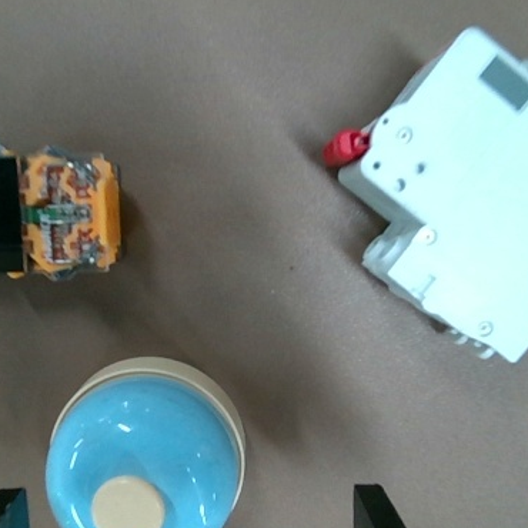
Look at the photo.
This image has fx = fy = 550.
Query: Ignoring the half of the frame that the white circuit breaker at pixel 510,186 is missing from, which half remains to look at, left or right?
Result: right
Query: If you stood in front of the camera facing into its lens, which hand would be on the side of the white circuit breaker at pixel 510,186: right or left?
Result: left
